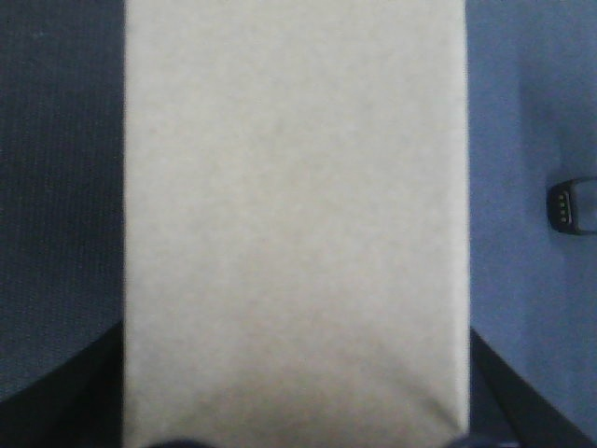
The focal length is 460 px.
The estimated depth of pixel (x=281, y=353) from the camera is 73 mm.
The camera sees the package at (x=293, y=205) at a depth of 75 mm.
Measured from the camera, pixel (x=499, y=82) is 390 mm away.
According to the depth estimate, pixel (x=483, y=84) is 381 mm from the camera.
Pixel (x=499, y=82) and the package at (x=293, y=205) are 376 mm apart.
